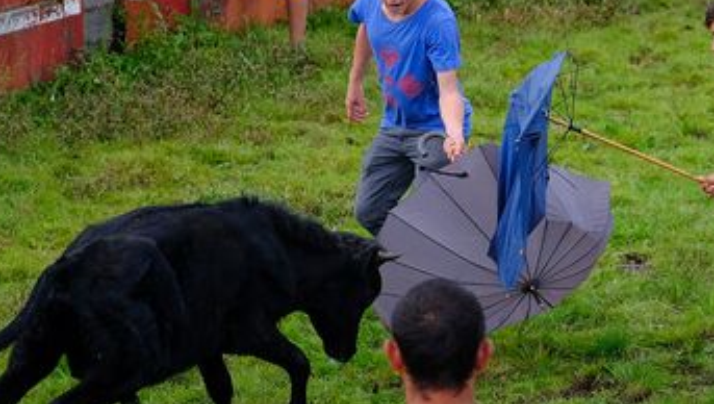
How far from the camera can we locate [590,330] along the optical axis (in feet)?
56.8

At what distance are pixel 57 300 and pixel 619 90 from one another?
1146 cm

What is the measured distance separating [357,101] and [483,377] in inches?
59.0

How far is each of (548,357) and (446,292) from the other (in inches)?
357

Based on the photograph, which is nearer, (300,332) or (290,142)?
(300,332)

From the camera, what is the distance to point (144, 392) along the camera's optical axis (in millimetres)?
15848

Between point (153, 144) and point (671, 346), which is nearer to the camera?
point (671, 346)

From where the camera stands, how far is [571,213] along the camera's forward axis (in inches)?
642

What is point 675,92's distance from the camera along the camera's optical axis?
2426cm

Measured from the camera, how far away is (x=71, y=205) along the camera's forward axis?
19920 mm

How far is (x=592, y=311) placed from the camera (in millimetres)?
17656

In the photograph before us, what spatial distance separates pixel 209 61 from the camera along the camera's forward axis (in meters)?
24.0

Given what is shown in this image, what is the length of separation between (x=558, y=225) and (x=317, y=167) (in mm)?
5289

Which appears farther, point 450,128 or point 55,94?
point 55,94

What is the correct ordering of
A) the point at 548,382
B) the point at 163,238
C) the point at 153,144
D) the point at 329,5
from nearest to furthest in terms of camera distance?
the point at 163,238 < the point at 548,382 < the point at 153,144 < the point at 329,5

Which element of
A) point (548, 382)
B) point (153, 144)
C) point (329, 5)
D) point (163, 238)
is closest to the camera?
point (163, 238)

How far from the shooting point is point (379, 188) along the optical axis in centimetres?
1668

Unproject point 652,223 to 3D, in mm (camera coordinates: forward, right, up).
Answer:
(19807, 1474, -109)

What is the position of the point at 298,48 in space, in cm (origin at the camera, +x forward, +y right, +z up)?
(2483, -36, 96)

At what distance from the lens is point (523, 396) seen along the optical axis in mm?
15944

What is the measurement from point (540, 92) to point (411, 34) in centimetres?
117

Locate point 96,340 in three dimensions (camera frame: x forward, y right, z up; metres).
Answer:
(13.24, -0.87, -0.46)

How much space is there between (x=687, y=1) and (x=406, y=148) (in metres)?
11.8
